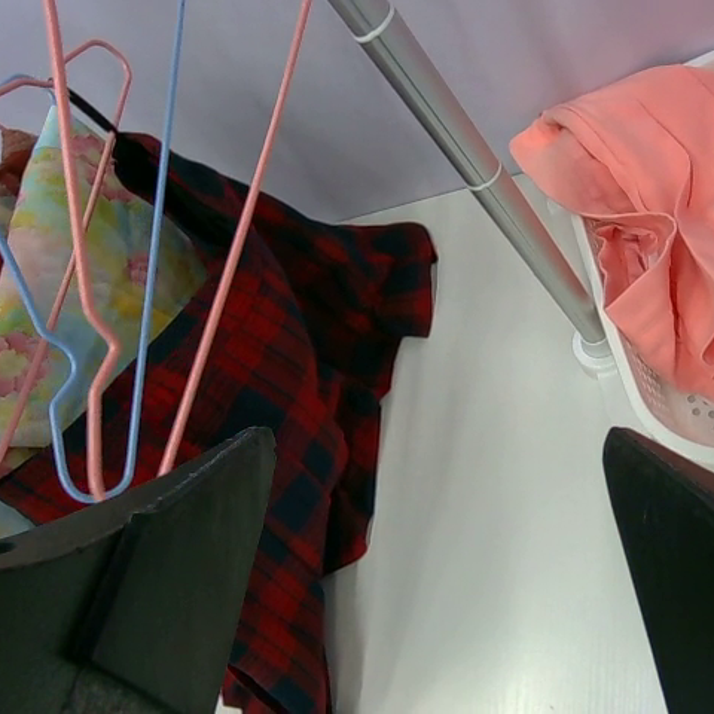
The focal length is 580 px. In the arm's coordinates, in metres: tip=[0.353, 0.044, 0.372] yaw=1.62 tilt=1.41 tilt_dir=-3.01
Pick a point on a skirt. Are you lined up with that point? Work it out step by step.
Skirt: at (290, 372)
Spot straight below the gripper: (669, 603)
Gap right in the picture ≈ -0.239 m
Gap up in the picture ≈ 0.174 m
Picture right, in the arm's axes = (cos(yaw), sin(yaw)) = (cos(1.62), sin(1.62)) = (-0.049, 0.999)
Picture up, in the arm's axes = (-sin(yaw), cos(yaw)) = (-0.999, -0.049)
Move = gap right × picture right + gap up × picture up = -0.239 × (-0.049, 0.999) + 0.174 × (-0.999, -0.049) = (-0.162, -0.247) m
New position = tip + move = (0.353, 0.044) + (-0.162, -0.247) = (0.191, -0.203) m
Length of the move = √((-0.162)² + (-0.247)²) = 0.295 m
Lined up (within 0.02 m)? 0.295 ≥ 0.02, so no
